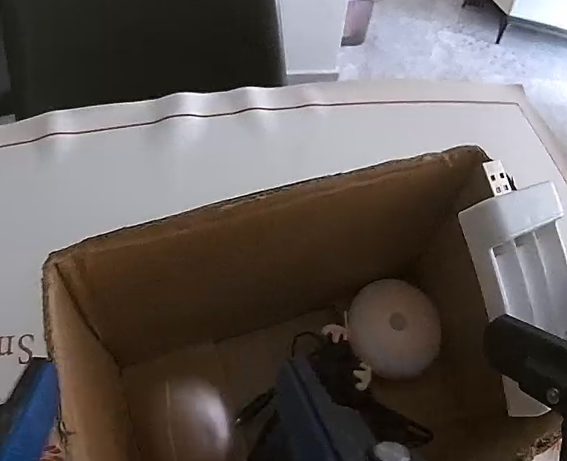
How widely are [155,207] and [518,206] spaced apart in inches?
11.66

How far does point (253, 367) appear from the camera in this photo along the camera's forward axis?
0.968 feet

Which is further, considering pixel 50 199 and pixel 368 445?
pixel 50 199

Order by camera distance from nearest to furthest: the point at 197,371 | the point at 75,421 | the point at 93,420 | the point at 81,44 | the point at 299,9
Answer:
the point at 75,421 < the point at 93,420 < the point at 197,371 < the point at 81,44 < the point at 299,9

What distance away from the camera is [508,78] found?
185.7cm

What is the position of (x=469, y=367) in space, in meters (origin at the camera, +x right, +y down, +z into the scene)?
(0.134, 0.090, 0.285)

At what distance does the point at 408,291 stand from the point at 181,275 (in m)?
0.17

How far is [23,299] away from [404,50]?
1.90 metres

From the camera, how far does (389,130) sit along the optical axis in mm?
452

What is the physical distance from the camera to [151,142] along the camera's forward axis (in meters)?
0.41

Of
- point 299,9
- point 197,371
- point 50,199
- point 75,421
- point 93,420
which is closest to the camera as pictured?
point 75,421

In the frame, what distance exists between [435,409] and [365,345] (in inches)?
3.08

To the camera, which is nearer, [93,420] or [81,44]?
[93,420]

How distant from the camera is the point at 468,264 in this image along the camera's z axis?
269 millimetres

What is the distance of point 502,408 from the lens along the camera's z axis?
0.25 meters

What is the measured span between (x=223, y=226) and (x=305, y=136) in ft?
0.85

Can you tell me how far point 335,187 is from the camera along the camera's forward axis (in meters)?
0.21

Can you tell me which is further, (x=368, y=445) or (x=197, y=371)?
(x=197, y=371)

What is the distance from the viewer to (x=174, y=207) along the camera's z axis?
0.37m

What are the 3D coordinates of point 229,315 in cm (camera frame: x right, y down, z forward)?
(-3.3, 5.2, 27.2)

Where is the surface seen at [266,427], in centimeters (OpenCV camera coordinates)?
(-0.6, 12.4, 26.6)

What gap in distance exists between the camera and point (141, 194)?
0.37 m

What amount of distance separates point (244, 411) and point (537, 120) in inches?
19.76
